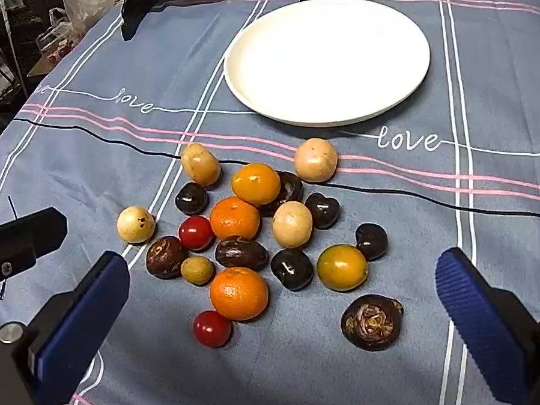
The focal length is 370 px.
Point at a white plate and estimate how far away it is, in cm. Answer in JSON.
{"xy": [317, 62], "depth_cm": 47.1}
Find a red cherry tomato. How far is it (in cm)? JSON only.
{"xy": [210, 328], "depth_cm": 26.2}
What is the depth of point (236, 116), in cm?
44.0
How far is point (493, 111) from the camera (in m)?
0.363
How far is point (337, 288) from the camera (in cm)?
27.4
